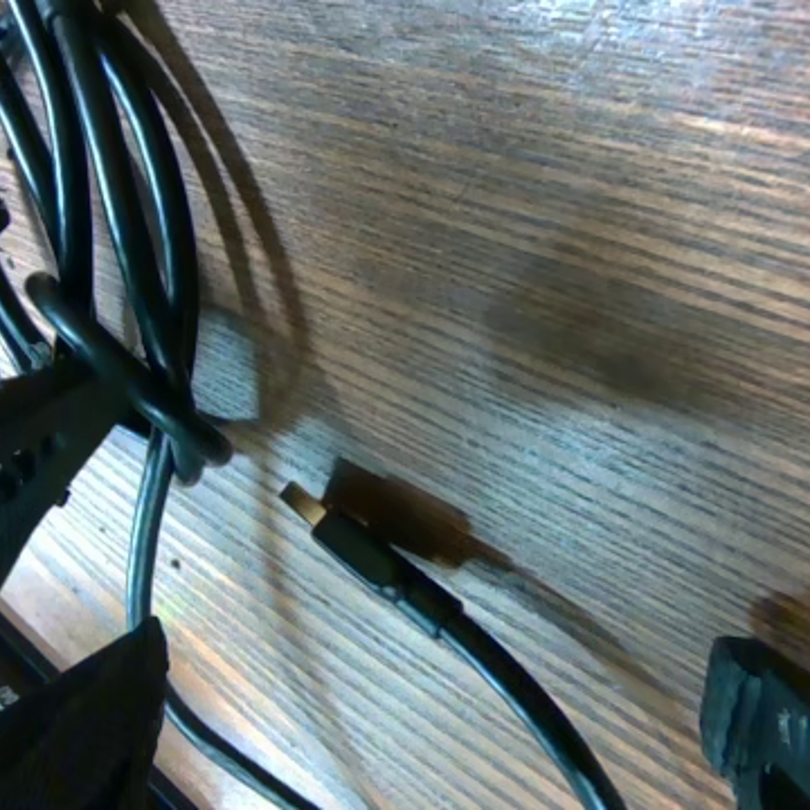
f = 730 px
Q1. Along the direction of approach, how far does the metal-tipped plug located at (374, 541) lie ahead of the tips? Use a full sentence.
A1. Along the gripper's pointing direction, the metal-tipped plug located at (374, 541) lies ahead of the fingertips by 0.038 m.

Q2. how far left-right is the metal-tipped plug located at (374, 541) relative to the hand
Use a full sentence.
A2. The left-right offset of the metal-tipped plug located at (374, 541) with respect to the end effector is 0.013 m left.

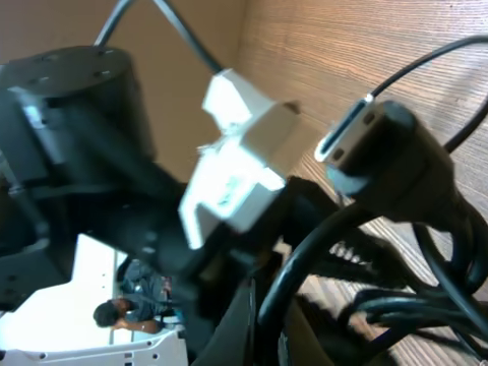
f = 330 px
Q3. Along the direction of approach, how far does the black plug located at (376, 137) lie ahead of the tips? Use a full sentence.
A3. Along the gripper's pointing direction, the black plug located at (376, 137) lies ahead of the fingertips by 0.025 m.

Q4. how far left-right is the black plug located at (376, 137) relative to the hand
Use a full sentence.
A4. The left-right offset of the black plug located at (376, 137) with respect to the end effector is 0.033 m right.

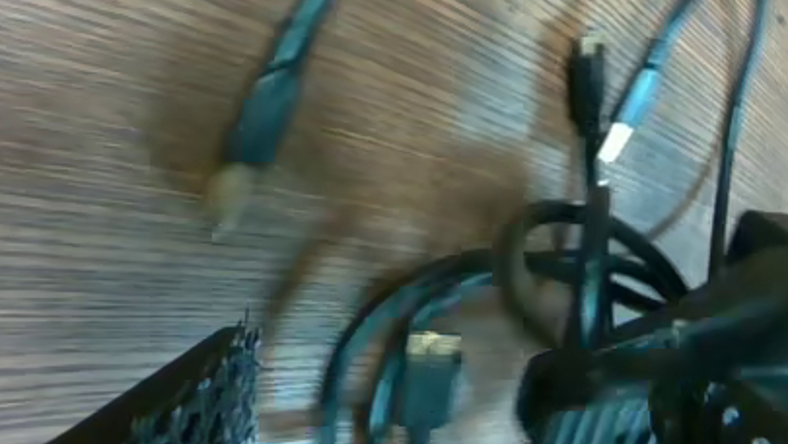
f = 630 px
Q5. Along the direction of approach, how far does the plug located at (429, 369) lie ahead of the tips? Use a full sentence.
A5. Along the gripper's pointing direction, the plug located at (429, 369) lies ahead of the fingertips by 0.048 m.

Q6. how far left-right is the plug located at (429, 369) relative to the hand
Use a full sentence.
A6. The left-right offset of the plug located at (429, 369) with respect to the end effector is 0.008 m left.

